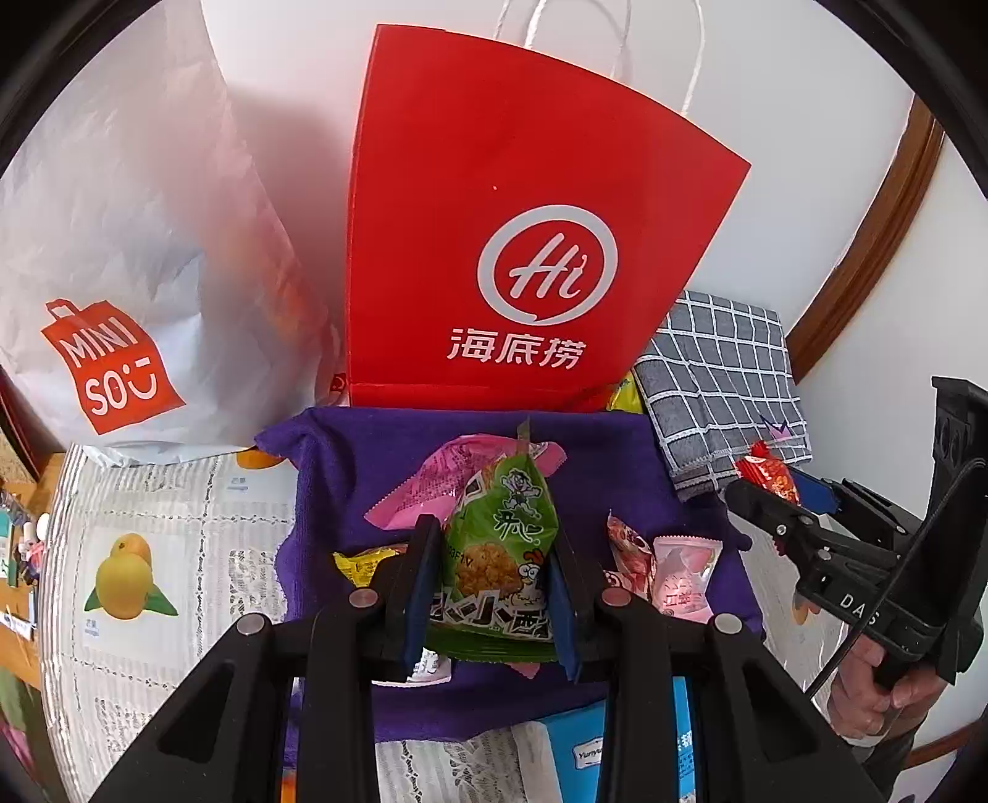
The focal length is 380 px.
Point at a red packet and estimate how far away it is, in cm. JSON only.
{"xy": [763, 469], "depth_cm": 15.4}
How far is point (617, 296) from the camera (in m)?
0.227
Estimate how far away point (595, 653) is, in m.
0.067
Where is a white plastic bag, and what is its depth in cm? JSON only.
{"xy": [190, 299], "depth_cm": 12.8}
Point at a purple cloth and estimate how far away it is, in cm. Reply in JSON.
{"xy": [351, 456], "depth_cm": 25.5}
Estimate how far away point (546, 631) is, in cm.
9.8
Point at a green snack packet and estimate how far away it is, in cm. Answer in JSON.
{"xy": [502, 528], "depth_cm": 10.5}
